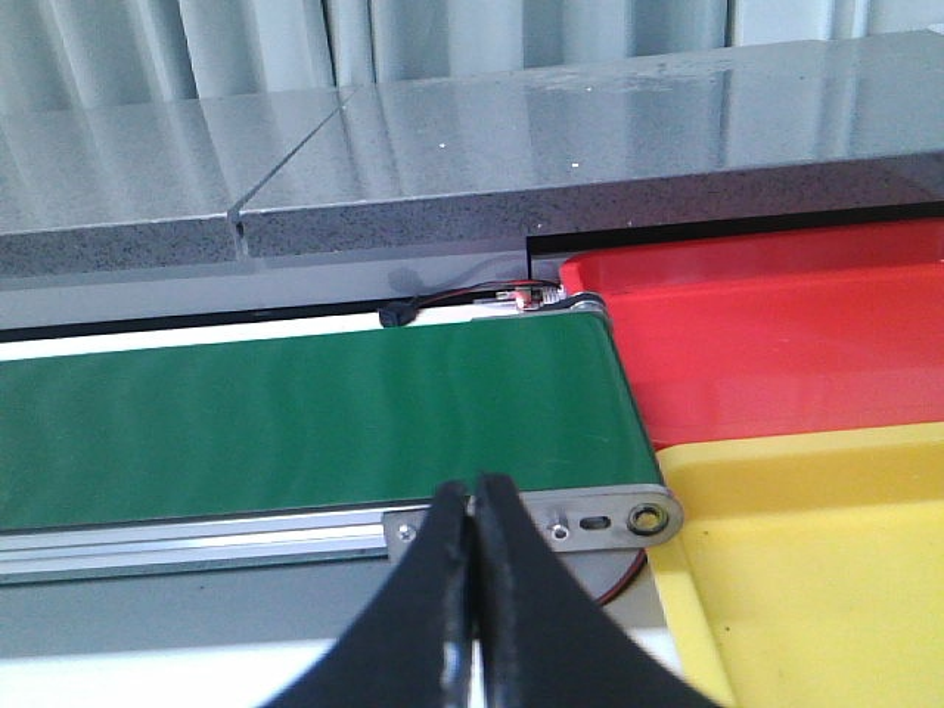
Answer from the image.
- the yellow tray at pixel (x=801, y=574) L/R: Right.
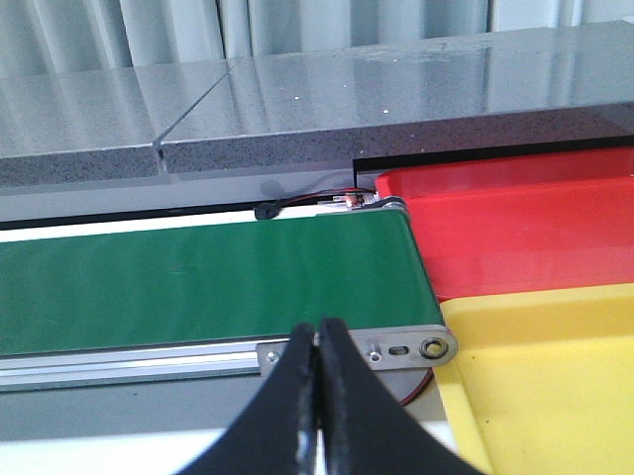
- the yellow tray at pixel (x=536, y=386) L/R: Right.
